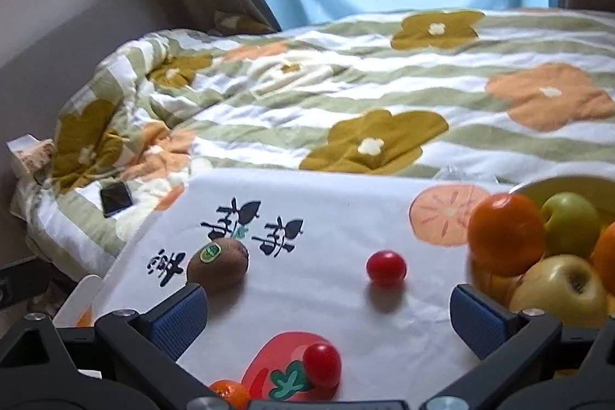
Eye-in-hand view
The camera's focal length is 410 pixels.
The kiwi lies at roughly 362 mm from the camera.
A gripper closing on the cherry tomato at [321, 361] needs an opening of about 27 mm.
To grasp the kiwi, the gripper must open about 45 mm.
